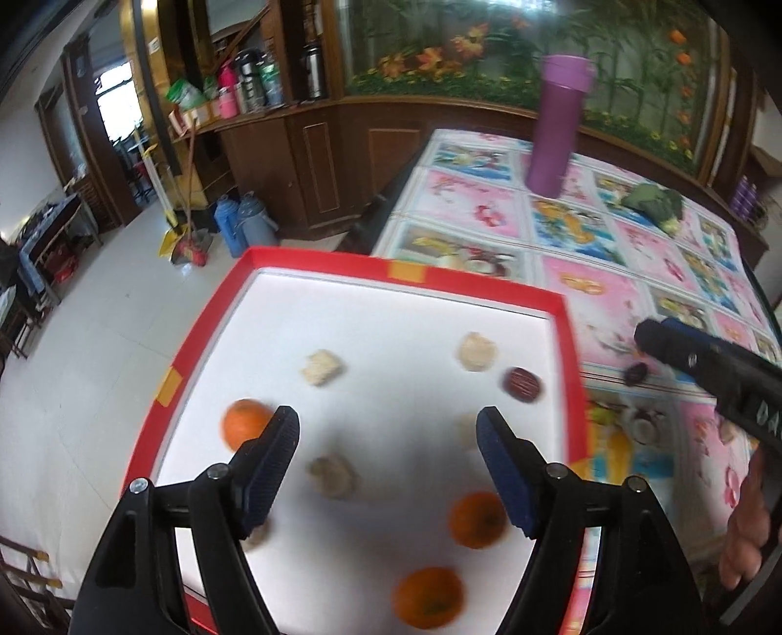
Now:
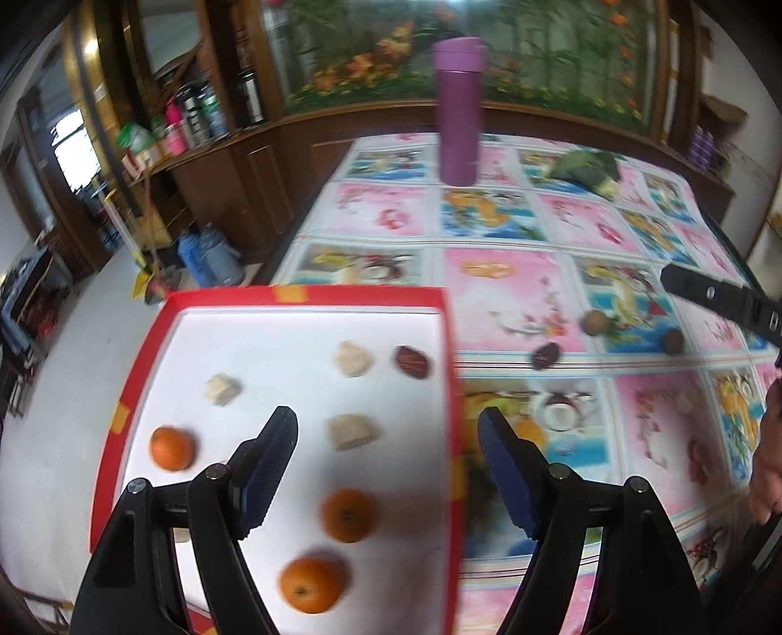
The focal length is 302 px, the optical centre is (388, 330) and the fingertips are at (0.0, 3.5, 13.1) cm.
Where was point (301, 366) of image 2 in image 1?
[418, 352]
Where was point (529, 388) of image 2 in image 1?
[621, 402]
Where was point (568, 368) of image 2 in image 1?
[649, 388]
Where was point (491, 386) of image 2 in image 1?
[592, 396]
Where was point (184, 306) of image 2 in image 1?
[263, 265]
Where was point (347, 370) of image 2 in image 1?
[471, 364]
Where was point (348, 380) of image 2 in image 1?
[472, 375]
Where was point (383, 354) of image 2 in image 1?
[506, 354]
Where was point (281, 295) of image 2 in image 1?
[395, 271]
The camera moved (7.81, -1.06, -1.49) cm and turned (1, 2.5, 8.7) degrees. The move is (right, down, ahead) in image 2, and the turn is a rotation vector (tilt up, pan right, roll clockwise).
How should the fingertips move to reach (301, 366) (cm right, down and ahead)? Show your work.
Match in image 1: (418, 352)
Lens distortion: small
With the camera's turn undone = (418, 352) rotated by (-1, -2.5, -8.7) degrees = (408, 353)
Disparity in x = 408 - 301 = 107 px
Pixels from centre = 408 - 388 = 20 px
Depth = (focal length * move right - pixels from centre * move ahead) / disparity = (302 * 7.81 - 20 * (-1.49)) / 107 = (2358.62 - (-29.8)) / 107 = 2388.42 / 107 = 22.3 cm
Right of the camera: about -6.6 cm
Down from the camera: about 2.7 cm
From the fingertips = (right, down, depth) - fingertips = (-6.6, 2.7, 22.3) - (0.0, 3.5, 13.1) = (-6.6, -0.8, 9.2) cm
Between the fingers? no
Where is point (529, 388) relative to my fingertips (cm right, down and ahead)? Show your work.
Match in image 1: (621, 402)
Lens distortion: too large to triangulate
Depth: about 20.1 cm
Right of the camera: about 10.3 cm
Down from the camera: about 4.2 cm
From the fingertips = (right, down, depth) - fingertips = (10.3, 4.2, 20.1) - (0.0, 3.5, 13.1) = (10.3, 0.7, 7.0) cm
Between the fingers? no
